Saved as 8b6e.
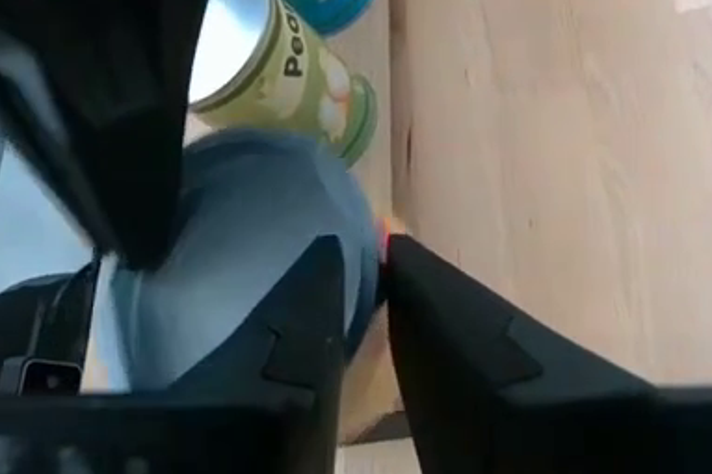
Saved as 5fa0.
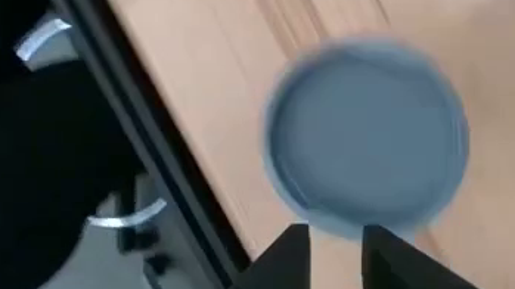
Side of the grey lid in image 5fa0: right.
